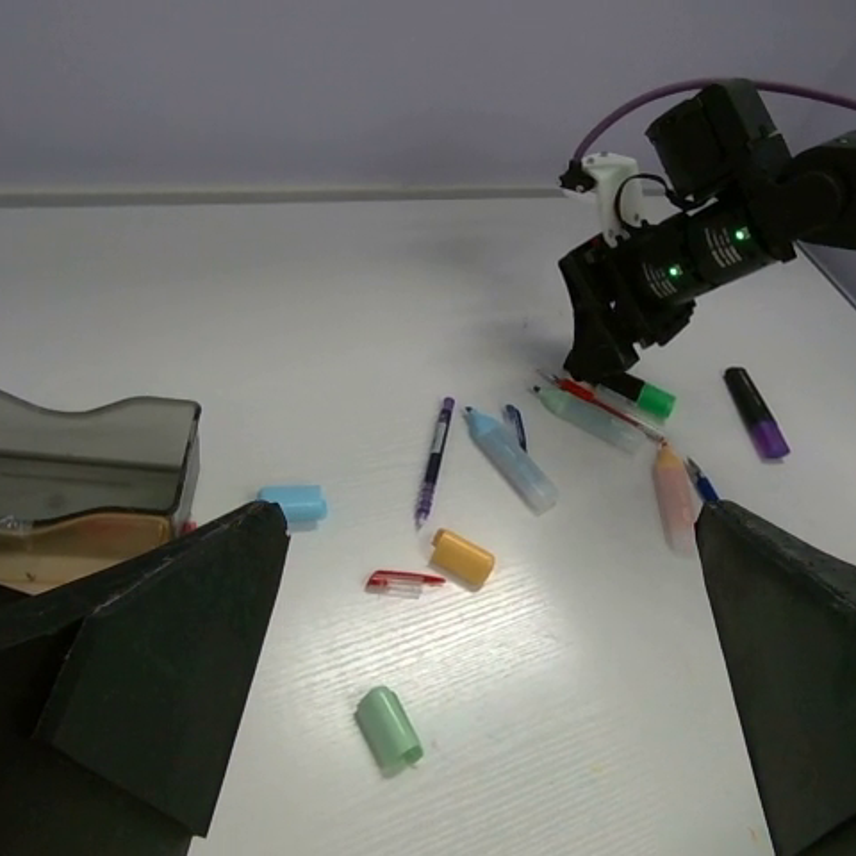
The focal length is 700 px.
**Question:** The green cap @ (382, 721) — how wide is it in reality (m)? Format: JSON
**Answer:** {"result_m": 0.026}

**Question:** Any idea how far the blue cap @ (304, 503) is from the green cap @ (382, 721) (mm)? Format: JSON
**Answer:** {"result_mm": 147}

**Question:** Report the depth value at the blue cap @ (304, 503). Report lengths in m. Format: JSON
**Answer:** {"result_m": 0.453}

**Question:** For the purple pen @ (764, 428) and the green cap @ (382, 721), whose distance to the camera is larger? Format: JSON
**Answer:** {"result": "purple pen"}

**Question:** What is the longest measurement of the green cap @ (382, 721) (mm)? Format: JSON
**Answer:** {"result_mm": 45}

